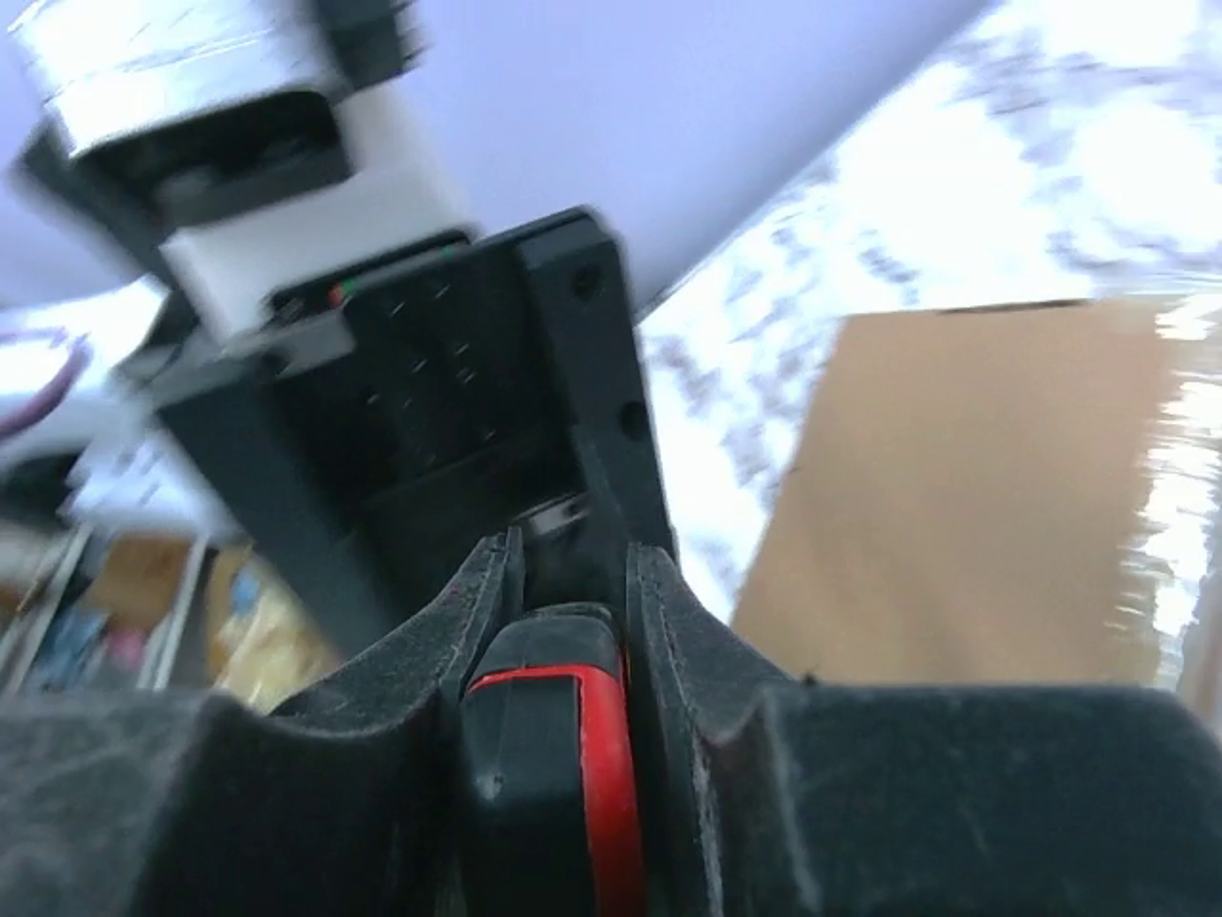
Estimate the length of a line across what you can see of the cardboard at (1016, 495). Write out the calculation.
True size ~ 15.4 cm
Edge pixels: (788, 476), (1140, 506)
Size in pixels = sqrt((1140 - 788)**2 + (506 - 476)**2) = 353 px
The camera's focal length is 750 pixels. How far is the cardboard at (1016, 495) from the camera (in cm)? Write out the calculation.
Distance from the camera = focal length * true size / size in pixels = 750 * 15.4 / 353 = 32.7 cm
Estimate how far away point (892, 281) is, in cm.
47.4
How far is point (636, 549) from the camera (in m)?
0.138
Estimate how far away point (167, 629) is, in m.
1.716
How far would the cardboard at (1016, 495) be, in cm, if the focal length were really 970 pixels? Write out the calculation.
Distance from the camera = focal length * true size / size in pixels = 970 * 15.4 / 353 = 42.3 cm
